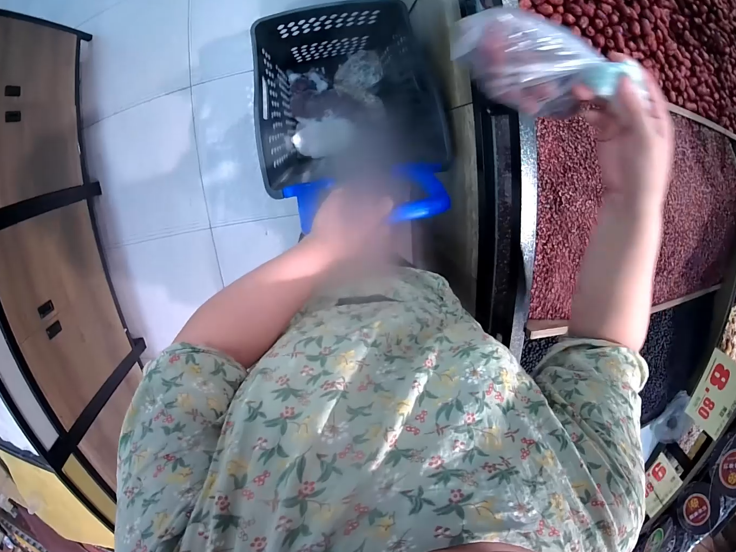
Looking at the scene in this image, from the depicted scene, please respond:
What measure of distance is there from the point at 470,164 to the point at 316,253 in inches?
14.95

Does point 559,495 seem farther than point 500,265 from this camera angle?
No

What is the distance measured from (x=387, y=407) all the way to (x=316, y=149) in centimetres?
91.1

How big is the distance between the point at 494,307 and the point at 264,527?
540 mm

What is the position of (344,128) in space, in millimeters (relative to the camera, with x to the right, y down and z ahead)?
(-68, -452, 950)

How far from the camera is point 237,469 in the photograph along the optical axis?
6.25 inches

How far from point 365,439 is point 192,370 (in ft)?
0.493

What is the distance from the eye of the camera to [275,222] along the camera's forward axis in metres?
1.285

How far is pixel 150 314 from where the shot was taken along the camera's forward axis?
1.396m

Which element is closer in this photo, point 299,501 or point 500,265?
point 299,501

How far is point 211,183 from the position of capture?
1225mm

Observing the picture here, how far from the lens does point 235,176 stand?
122.0 centimetres

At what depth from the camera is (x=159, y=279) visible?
1.337 metres

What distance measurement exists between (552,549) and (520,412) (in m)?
0.112

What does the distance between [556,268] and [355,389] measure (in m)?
0.406

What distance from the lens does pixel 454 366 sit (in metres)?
0.249

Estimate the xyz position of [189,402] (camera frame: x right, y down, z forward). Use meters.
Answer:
(-0.133, 0.095, 0.211)

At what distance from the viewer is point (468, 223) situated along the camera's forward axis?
0.664 metres

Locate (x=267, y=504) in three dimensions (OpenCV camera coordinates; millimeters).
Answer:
(-53, 124, 144)

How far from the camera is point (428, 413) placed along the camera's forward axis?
0.212m
